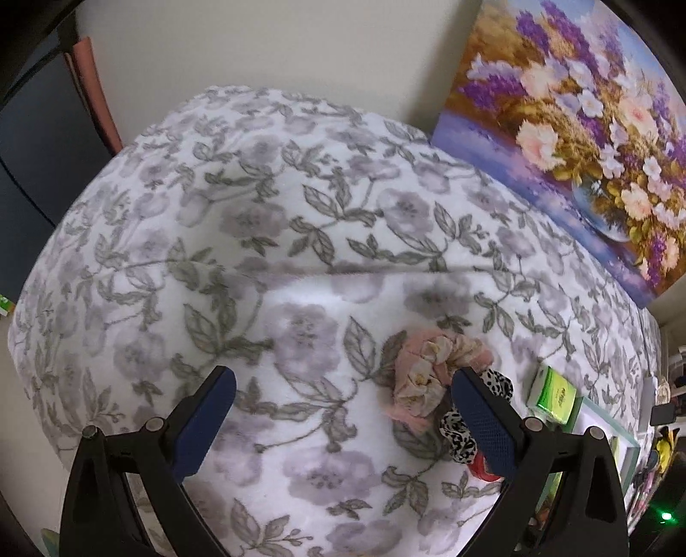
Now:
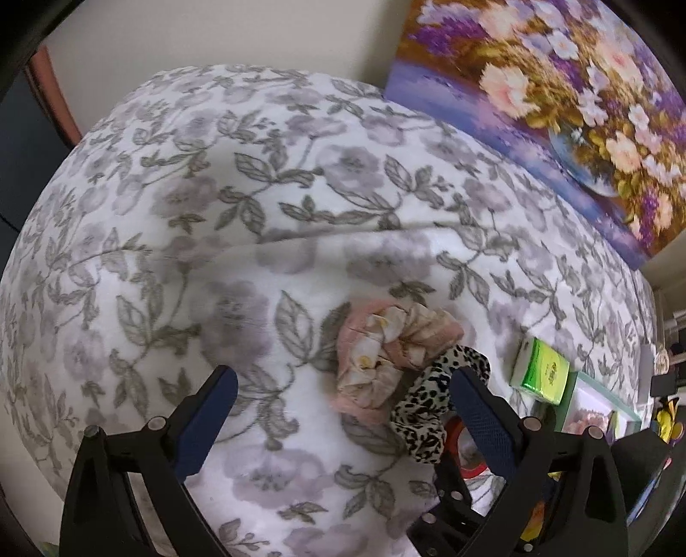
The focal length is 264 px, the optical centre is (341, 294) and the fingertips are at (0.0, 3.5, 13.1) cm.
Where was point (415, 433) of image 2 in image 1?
[460, 436]
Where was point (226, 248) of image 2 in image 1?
[301, 275]
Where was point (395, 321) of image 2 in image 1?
[445, 348]
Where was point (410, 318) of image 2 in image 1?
[456, 346]
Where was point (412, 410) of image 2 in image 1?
[457, 419]
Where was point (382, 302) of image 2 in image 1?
[432, 332]
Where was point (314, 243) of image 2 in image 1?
[380, 279]
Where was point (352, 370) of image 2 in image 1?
[409, 385]
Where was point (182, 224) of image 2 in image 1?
[254, 246]
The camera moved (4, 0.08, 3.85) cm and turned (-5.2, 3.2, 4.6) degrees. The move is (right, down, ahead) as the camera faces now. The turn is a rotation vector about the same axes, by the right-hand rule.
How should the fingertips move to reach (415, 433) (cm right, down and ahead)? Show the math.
Same point in image 1: (460, 436)
Lens distortion: too large to triangulate
Depth by eye ≈ 13.5 cm
Right of the camera ≈ 4.3 cm
Down from the camera ≈ 8.2 cm
Offset = (right, down, depth) − fingertips = (4.3, 8.2, 13.5) − (0.0, 3.5, 13.1) = (4.3, 4.7, 0.4) cm
Is that point where the fingertips would close? no
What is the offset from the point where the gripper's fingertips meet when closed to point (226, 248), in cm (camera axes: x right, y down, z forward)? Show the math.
Same point in image 1: (301, 275)
Lens distortion: too large to triangulate
Depth by eye ≈ 18.9 cm
Right of the camera ≈ -9.0 cm
Down from the camera ≈ -3.6 cm
Offset = (right, down, depth) − fingertips = (-9.0, -3.6, 18.9) − (0.0, 3.5, 13.1) = (-9.0, -7.1, 5.8) cm
Is that point where the fingertips would close? no
